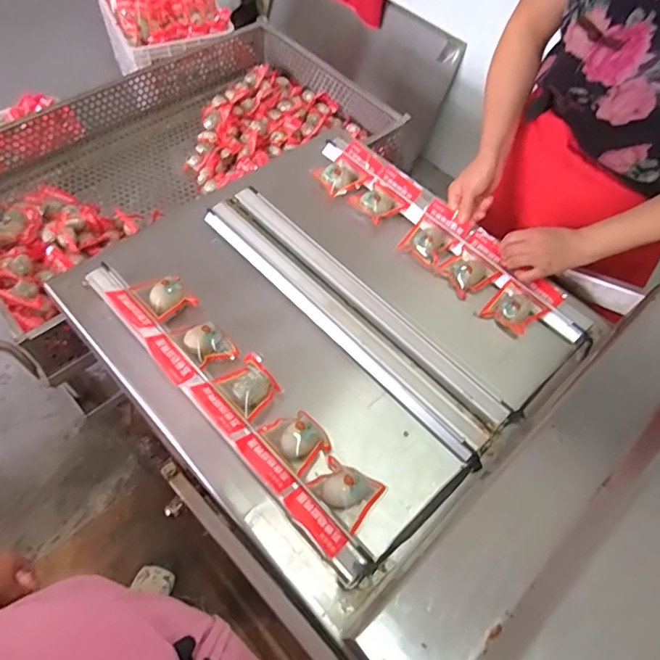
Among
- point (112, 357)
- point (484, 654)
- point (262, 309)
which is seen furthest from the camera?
point (262, 309)

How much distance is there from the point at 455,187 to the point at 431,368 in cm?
37.2

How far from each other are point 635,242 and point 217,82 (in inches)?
61.09

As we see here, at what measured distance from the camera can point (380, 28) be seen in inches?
88.24

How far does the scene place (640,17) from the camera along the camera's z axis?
2.244ft

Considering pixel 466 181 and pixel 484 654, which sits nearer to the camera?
pixel 484 654

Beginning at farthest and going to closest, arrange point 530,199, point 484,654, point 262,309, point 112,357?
1. point 530,199
2. point 262,309
3. point 112,357
4. point 484,654

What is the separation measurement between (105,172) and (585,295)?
1441 millimetres

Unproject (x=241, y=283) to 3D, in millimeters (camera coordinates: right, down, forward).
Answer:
(-164, -87, 931)

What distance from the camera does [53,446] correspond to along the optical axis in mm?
1584

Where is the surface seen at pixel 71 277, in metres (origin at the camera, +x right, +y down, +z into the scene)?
(-0.443, -0.090, 0.862)

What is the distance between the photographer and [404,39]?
87.34 inches

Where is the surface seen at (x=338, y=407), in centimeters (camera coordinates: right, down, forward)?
(1.3, 12.1, 78.6)

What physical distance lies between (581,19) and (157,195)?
1.22 m

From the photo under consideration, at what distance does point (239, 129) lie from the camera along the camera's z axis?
166.1 cm

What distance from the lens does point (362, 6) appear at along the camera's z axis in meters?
2.21

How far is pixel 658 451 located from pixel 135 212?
1.44 meters

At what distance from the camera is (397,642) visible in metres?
0.49

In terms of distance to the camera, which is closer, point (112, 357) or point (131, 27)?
point (112, 357)

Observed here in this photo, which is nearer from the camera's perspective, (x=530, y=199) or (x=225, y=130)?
(x=530, y=199)

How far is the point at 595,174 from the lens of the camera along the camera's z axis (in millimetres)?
951

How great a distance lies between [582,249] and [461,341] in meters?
0.25

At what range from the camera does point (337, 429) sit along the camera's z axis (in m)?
0.76
